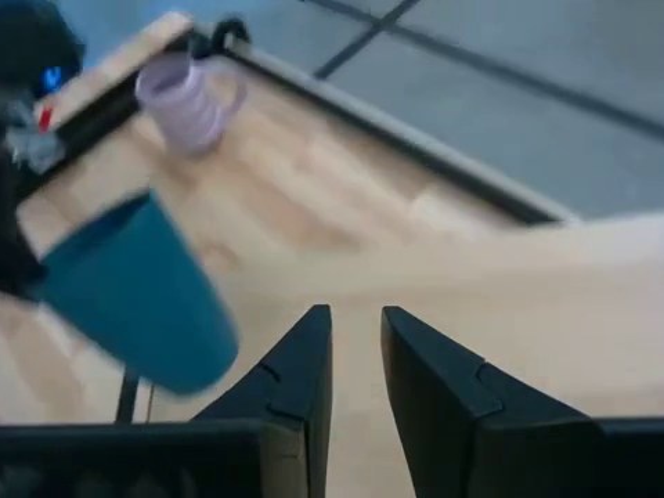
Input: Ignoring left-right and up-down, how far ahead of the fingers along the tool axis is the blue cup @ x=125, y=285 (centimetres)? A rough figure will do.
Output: The blue cup @ x=125, y=285: 9 cm.
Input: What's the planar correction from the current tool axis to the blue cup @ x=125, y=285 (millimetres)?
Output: The gripper should go 103 mm left and 34 mm down.
